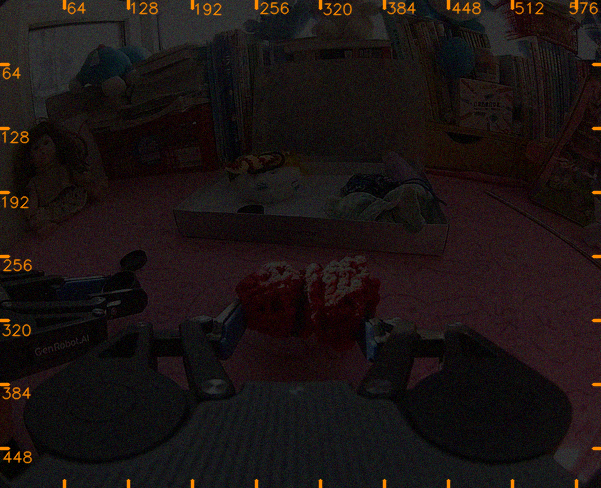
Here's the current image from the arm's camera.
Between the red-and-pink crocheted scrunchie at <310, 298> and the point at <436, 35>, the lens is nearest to the red-and-pink crocheted scrunchie at <310, 298>.
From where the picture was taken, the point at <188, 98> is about 0.428m away.
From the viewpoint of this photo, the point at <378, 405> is 0.049m away.
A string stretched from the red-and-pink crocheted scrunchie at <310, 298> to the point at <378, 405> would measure 0.078m.
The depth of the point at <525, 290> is 0.192m.
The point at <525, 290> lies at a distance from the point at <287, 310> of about 0.225m.
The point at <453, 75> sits 0.392m from the camera.
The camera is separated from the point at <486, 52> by 0.341m.
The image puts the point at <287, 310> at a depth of 0.124m.
